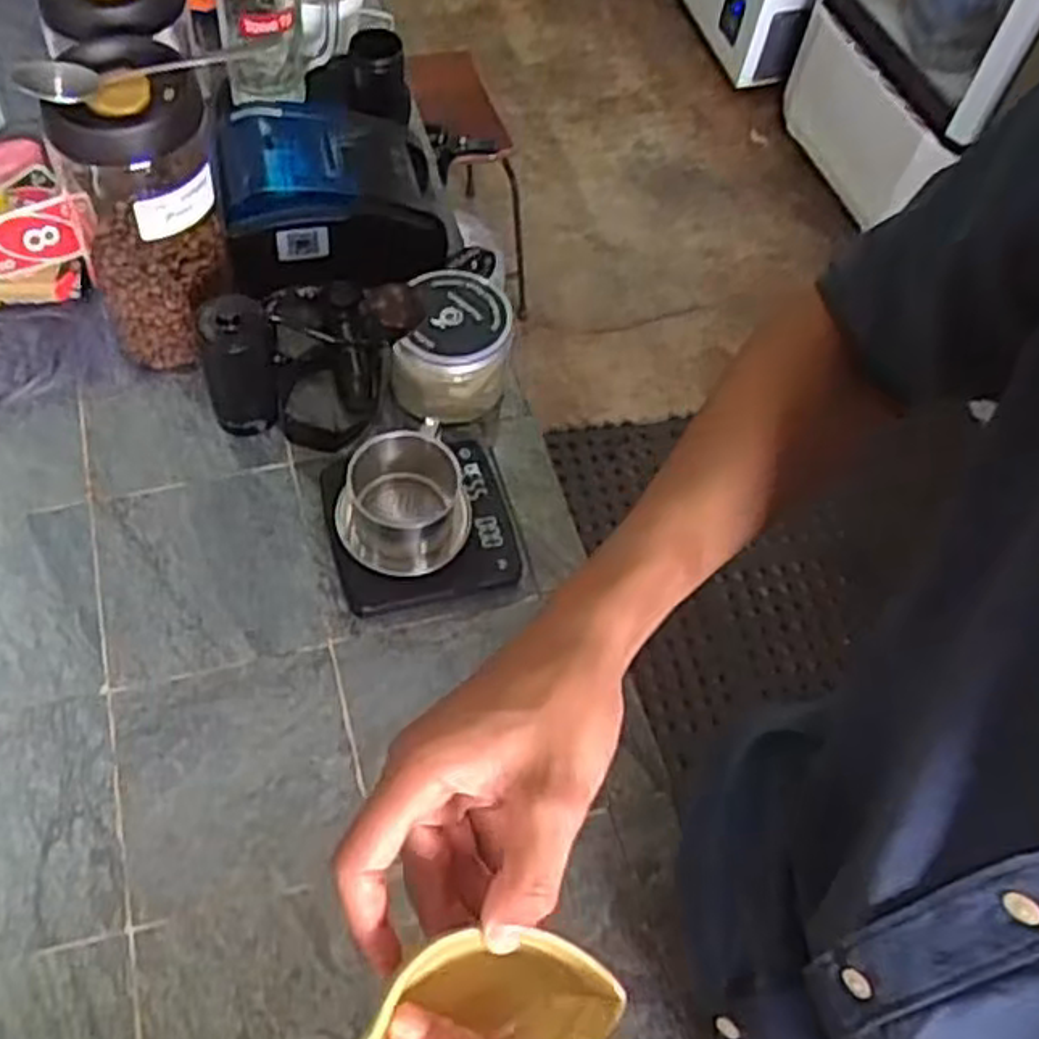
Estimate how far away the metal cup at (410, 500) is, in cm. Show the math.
Edge pixels: (400, 428), (400, 579)
True span ≈ 10.2 cm
Span in pixels = 579 - 428 = 151 px
Focal length ≈ 1000 px
Distance from the camera = focal length * true span / span in pixels = 1000 * 10.2 / 151 = 67.5 cm
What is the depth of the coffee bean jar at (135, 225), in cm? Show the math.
Edge pixels: (86, 44), (194, 365)
True span ≈ 23.9 cm
Span in pixels = sqrt((194 - 86)^2 + (365 - 44)^2) = 339 px
Distance from the camera = focal length * true span / span in pixels = 1000 * 23.9 / 339 = 70.5 cm
